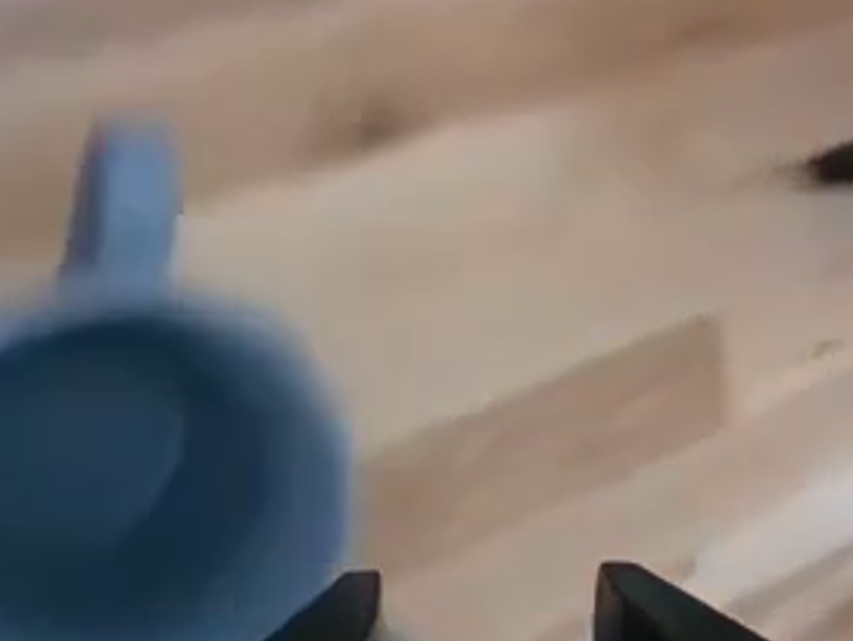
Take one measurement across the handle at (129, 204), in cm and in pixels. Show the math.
Actual span: about 1.9 cm
Edges: (76, 195), (177, 212)
Span in pixels = sqrt((177 - 76)^2 + (212 - 195)^2) = 102 px
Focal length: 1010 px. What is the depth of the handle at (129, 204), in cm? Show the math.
Distance = focal length * actual span / span in pixels = 1010 * 1.9 / 102 = 18.8 cm
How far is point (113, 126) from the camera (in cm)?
25.9
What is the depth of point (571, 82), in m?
0.318
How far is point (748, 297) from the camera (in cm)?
37.3
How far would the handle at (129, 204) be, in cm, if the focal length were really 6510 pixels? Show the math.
Distance = focal length * actual span / span in pixels = 6510 * 1.9 / 102 = 121.3 cm
